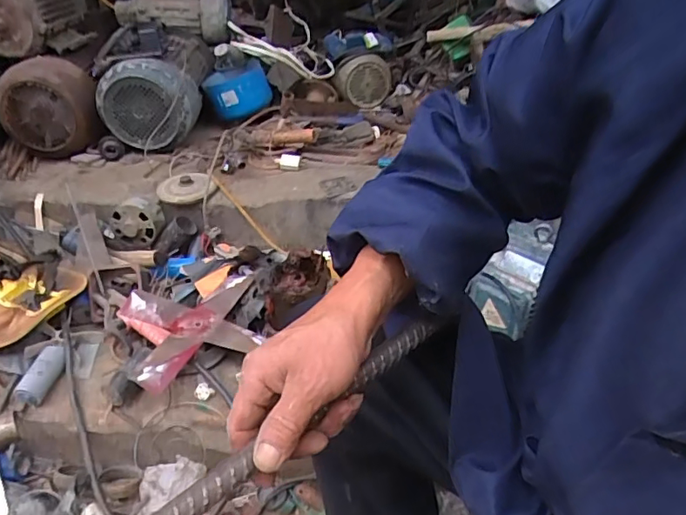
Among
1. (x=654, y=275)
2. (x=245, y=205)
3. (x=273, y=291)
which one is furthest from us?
(x=245, y=205)

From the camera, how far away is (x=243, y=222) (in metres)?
1.367

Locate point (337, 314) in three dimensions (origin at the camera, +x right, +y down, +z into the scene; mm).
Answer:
(-4, 40, 377)

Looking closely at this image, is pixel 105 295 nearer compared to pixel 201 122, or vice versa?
pixel 105 295

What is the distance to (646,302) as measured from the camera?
25.5 centimetres

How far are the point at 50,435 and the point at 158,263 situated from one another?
0.402 metres

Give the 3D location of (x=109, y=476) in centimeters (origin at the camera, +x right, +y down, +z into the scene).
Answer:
(-46.1, 43.2, 105.2)

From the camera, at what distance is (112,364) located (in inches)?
41.90

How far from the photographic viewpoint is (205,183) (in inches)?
52.19

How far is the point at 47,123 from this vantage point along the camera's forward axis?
1544 mm

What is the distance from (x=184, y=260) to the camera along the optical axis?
129.5cm

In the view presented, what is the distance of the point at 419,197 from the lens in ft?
1.427

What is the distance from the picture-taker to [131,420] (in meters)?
0.982

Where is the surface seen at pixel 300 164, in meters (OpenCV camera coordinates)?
(-0.113, -0.248, 1.426)

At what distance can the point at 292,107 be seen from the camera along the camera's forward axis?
1.595m

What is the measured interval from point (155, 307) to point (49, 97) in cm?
84.3

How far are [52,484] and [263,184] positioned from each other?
0.788m

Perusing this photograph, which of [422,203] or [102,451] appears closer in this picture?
[422,203]

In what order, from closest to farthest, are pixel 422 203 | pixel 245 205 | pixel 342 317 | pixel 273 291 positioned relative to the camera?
pixel 342 317, pixel 422 203, pixel 273 291, pixel 245 205

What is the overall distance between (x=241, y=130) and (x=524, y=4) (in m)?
0.986

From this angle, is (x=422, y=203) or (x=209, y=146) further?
(x=209, y=146)

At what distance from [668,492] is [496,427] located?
23.0cm

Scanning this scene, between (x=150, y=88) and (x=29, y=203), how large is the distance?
43.9 centimetres
